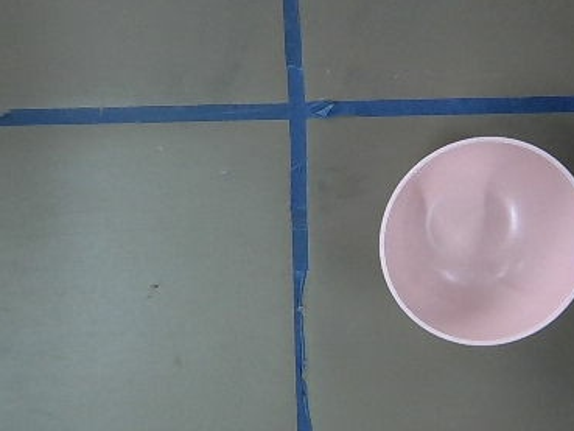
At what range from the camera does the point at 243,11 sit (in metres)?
0.429

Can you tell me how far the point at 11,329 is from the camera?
47.7cm

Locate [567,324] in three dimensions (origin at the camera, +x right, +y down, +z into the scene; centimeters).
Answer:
(18.1, 7.1, 45.5)

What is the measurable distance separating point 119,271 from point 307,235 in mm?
120

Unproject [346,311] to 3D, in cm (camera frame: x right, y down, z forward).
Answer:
(3.8, 6.2, 46.3)

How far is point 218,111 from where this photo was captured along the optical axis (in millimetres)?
441

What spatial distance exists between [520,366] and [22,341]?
0.322 metres

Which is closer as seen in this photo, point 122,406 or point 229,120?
point 229,120

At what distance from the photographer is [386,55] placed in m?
0.428

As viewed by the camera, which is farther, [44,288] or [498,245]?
[44,288]

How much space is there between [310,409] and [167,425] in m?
0.095

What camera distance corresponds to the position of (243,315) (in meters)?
0.466

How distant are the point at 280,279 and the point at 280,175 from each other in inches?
2.63

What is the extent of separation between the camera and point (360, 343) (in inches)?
18.35

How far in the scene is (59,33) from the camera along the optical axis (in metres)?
0.438

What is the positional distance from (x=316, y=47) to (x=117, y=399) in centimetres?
26.0

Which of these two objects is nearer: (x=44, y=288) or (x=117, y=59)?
(x=117, y=59)

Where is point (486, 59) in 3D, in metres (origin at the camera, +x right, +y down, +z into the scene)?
(0.120, -0.094, 0.425)

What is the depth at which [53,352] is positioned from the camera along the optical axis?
1.571 ft

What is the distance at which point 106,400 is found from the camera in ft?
1.586

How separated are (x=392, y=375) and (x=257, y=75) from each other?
0.690 ft
